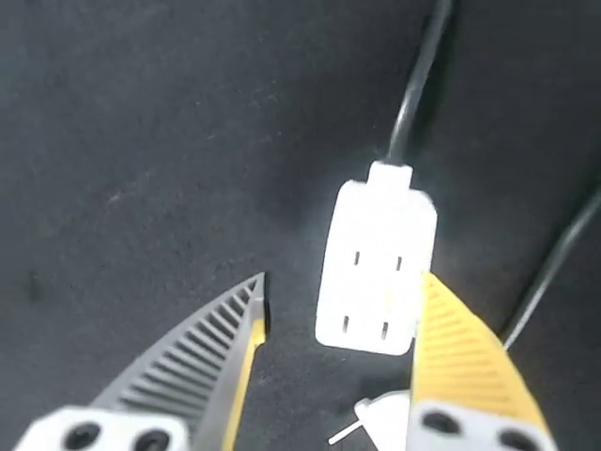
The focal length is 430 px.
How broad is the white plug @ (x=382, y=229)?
0.029 meters
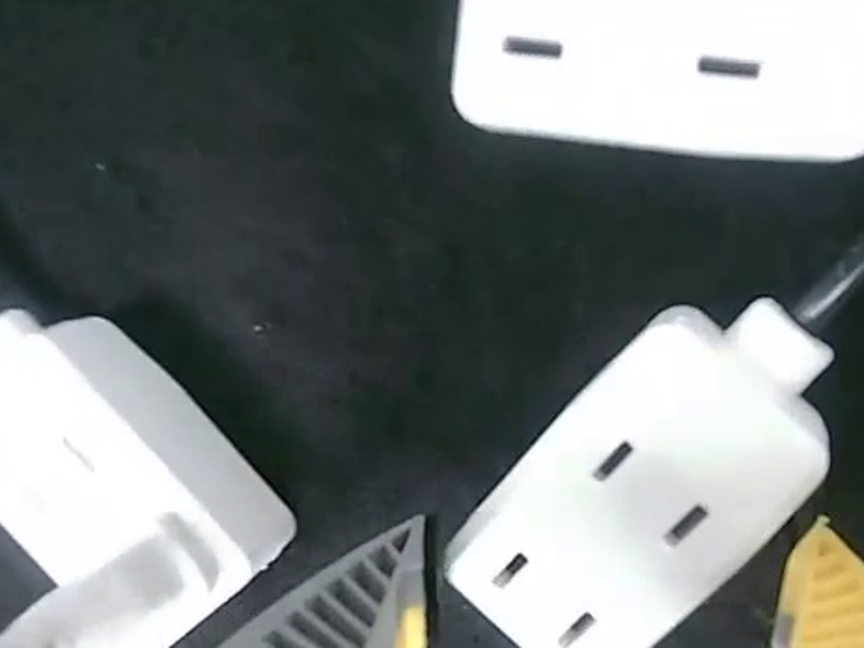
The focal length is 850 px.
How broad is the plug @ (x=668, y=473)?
0.030 meters
